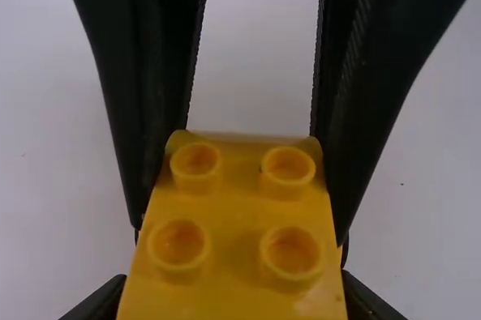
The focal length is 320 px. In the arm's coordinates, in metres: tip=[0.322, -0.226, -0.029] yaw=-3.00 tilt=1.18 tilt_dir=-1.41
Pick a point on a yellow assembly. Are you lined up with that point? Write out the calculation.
Yellow assembly: at (234, 283)
Spot straight below the gripper: (230, 291)
Gap right in the image ≈ 0.004 m
Gap up in the image ≈ -0.017 m (measured parallel to the ground, though from here the point appears above the landing spot)
Image right, in the arm's axes = (cos(yaw), sin(yaw)) = (cos(-3.00), sin(-3.00)) = (-0.990, -0.141)
Image up, in the arm's axes = (-sin(yaw), cos(yaw)) = (0.141, -0.990)
Move = gap right · image right + gap up · image up = 0.004 · (-0.990, -0.141) + (-0.017) · (0.141, -0.990) = (-0.006, 0.016) m
Goal = tip + move = (0.322, -0.226) + (-0.006, 0.016) = (0.316, -0.210) m
Length of the move = √((-0.006)² + 0.016²) = 0.017 m
Lined up (within 0.02 m)? 0.017 < 0.02, so yes
